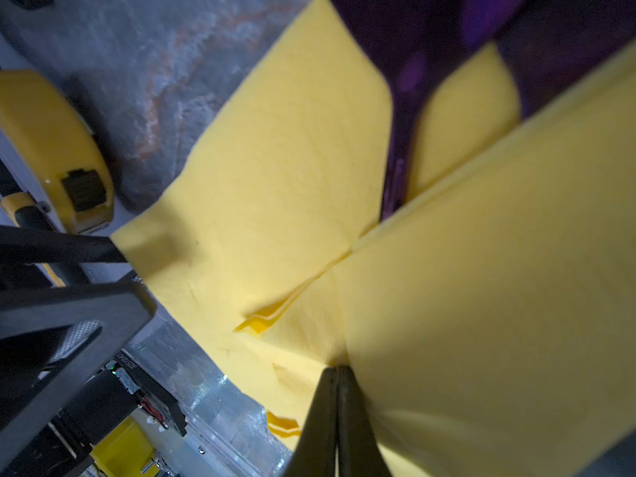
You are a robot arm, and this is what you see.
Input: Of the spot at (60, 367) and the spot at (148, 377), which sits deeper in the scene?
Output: The spot at (148, 377)
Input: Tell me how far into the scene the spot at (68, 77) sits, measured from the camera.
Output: Around 11.7 centimetres
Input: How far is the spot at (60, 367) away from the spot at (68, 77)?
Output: Around 10.7 centimetres
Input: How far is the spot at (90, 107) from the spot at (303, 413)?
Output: Around 15.2 centimetres
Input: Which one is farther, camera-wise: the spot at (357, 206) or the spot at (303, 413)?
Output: The spot at (303, 413)
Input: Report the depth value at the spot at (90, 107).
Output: Around 11.7 centimetres
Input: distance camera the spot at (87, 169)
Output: Around 11.3 centimetres
